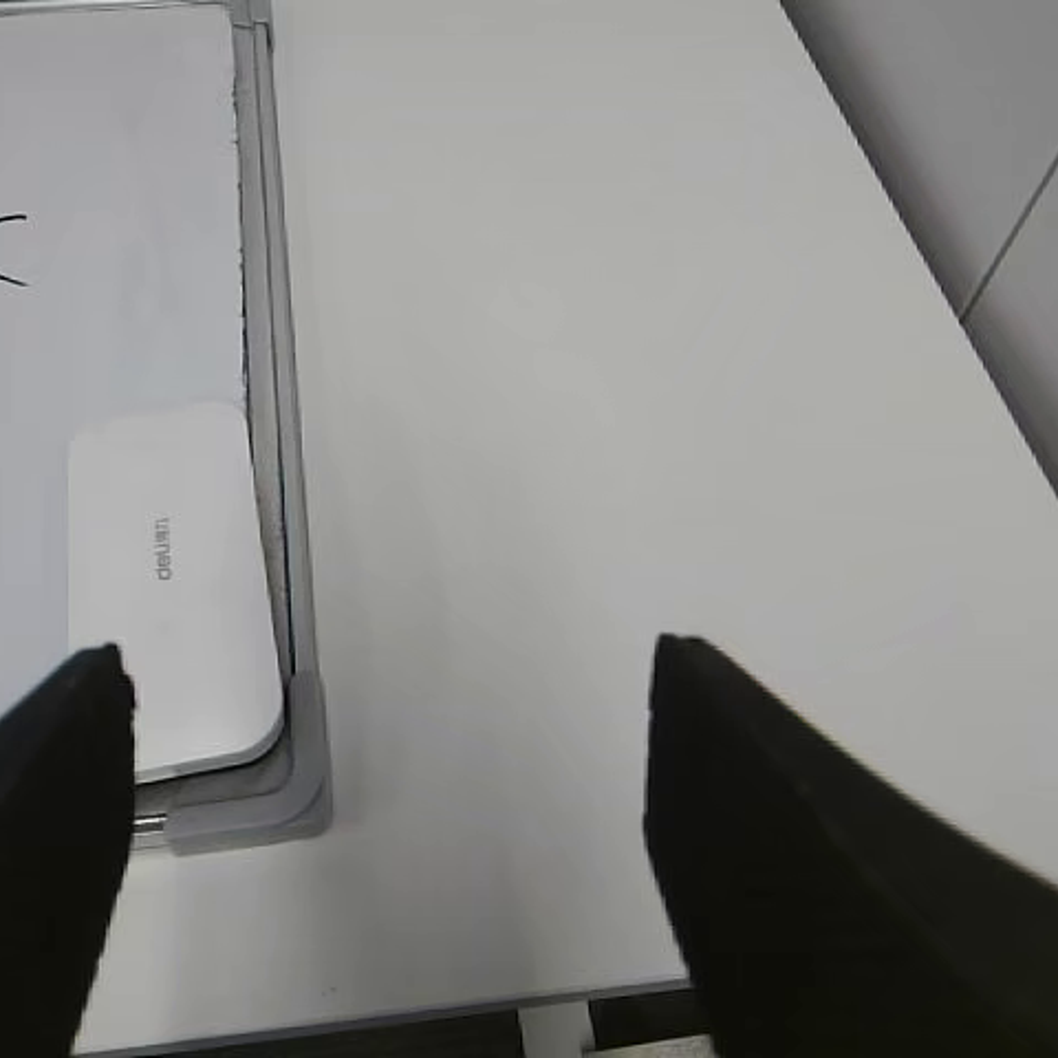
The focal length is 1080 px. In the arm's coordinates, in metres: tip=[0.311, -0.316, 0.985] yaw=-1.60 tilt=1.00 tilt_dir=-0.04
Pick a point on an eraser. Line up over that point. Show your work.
Eraser: at (175, 585)
Where the gripper would land: (364, 996)
Gap right in the picture ≈ -0.059 m
Gap up in the picture ≈ 0.118 m
Picture right, in the arm's axes = (cos(yaw), sin(yaw)) = (cos(-1.60), sin(-1.60)) = (-0.029, -1.000)
Picture up, in the arm's axes = (-sin(yaw), cos(yaw)) = (1.000, -0.029)
Move = gap right × picture right + gap up × picture up = -0.059 × (-0.029, -1.000) + 0.118 × (1.000, -0.029) = (0.120, 0.056) m
Target = tip + move = (0.311, -0.316) + (0.120, 0.056) = (0.431, -0.260) m
Distance to move = √(0.120² + 0.056²) = 0.132 m
Lined up before moving (within 0.02 m)? 0.132 ≥ 0.02, so no
